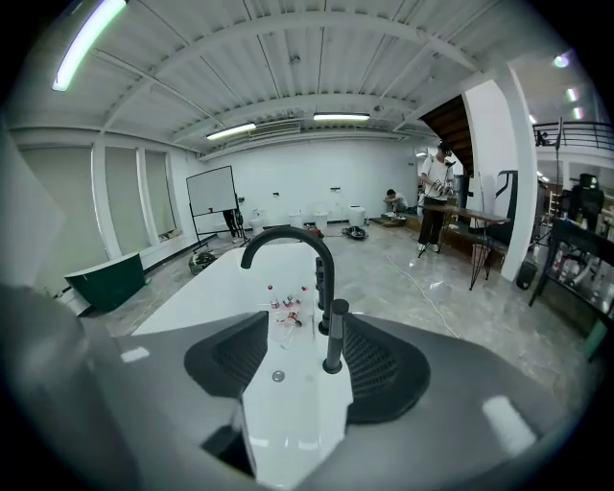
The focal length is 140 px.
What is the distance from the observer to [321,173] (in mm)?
4081

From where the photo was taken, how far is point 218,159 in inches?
155.71

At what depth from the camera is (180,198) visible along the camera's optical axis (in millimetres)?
3090

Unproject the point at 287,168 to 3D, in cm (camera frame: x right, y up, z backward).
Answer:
(-50.1, 219.1, -406.2)

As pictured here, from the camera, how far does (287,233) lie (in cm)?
28.7

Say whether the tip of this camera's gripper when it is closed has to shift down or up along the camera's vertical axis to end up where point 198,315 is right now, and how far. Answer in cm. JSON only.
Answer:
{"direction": "down", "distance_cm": 34.8}

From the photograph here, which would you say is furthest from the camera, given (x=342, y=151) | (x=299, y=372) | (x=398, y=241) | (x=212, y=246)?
(x=342, y=151)

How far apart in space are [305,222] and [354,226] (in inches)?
73.86

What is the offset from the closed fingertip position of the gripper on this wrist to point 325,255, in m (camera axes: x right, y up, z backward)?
(0.052, 0.024, -0.192)

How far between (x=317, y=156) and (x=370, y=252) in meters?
3.255

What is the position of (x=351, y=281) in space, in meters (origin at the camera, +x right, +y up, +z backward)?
(0.543, -0.458, -1.586)

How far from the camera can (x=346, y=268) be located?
1882 mm

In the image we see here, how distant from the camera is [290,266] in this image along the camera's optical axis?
110.3 centimetres

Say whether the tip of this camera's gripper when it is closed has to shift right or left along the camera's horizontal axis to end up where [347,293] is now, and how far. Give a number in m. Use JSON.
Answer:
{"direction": "right", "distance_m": 0.449}

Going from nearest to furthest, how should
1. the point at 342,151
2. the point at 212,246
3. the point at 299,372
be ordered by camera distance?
1. the point at 299,372
2. the point at 212,246
3. the point at 342,151

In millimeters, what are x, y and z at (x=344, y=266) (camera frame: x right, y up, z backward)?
(563, -340, -1949)

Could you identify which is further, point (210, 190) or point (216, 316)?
point (210, 190)

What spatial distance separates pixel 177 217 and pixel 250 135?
287.3cm

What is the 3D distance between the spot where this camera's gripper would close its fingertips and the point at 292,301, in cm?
102.6

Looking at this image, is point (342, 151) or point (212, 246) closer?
point (212, 246)

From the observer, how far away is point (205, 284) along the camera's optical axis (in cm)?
78.1

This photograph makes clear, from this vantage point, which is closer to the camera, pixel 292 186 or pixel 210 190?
pixel 210 190

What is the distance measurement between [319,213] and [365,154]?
2.327m

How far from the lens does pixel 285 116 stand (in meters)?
2.869

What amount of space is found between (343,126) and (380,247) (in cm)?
373.0

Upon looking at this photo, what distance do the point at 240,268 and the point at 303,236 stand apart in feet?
3.325

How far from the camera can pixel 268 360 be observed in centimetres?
67.6
